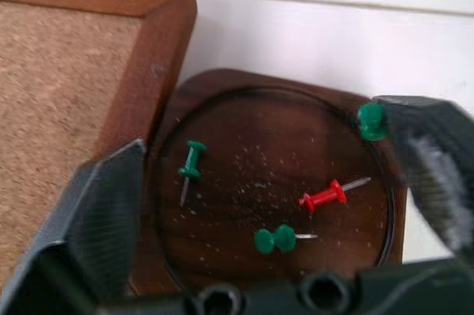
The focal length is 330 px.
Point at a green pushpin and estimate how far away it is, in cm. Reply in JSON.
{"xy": [194, 165], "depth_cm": 12.6}
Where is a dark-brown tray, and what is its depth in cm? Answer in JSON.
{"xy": [227, 98], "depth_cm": 13.6}
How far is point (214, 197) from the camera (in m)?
0.122
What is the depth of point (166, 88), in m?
0.133
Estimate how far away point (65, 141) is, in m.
0.127
